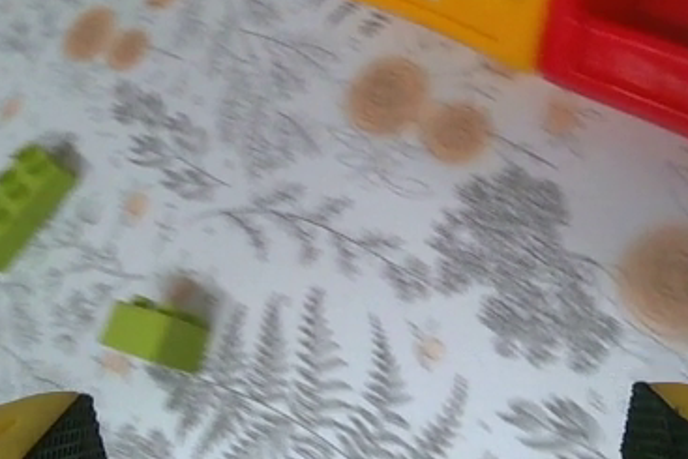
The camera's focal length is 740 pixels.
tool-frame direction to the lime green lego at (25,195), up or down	down
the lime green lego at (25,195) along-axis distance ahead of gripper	27cm
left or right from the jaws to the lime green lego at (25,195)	left
